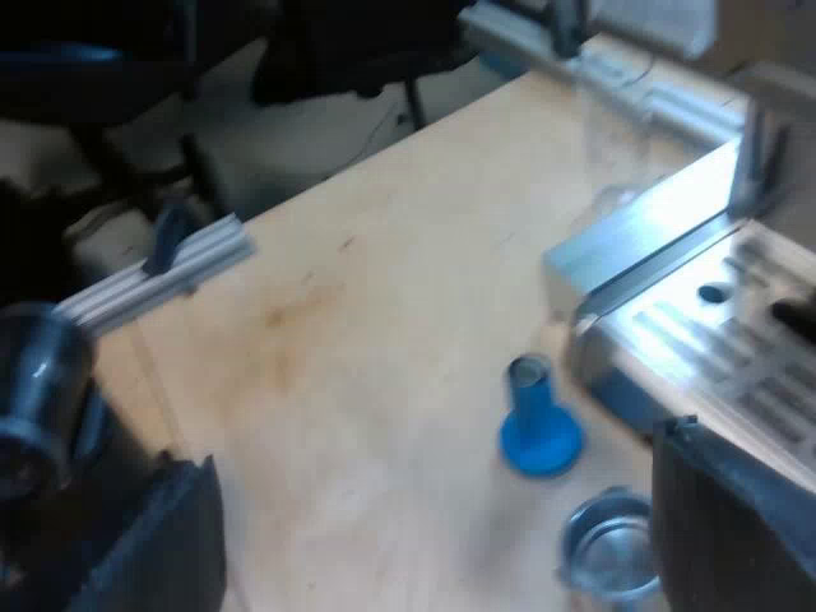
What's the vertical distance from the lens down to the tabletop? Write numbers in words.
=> sixteen inches
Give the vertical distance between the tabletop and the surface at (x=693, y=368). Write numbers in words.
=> two inches
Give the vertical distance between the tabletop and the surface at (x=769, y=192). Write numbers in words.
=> three inches
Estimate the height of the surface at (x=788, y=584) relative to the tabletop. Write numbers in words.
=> thirteen inches
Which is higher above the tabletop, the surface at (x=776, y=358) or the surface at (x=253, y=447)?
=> the surface at (x=776, y=358)
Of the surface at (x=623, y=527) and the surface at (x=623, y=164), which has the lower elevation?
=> the surface at (x=623, y=527)
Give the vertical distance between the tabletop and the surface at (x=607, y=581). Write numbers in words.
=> one inch
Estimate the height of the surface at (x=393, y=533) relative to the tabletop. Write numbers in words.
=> zero inches
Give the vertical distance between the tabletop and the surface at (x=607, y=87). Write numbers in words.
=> four inches
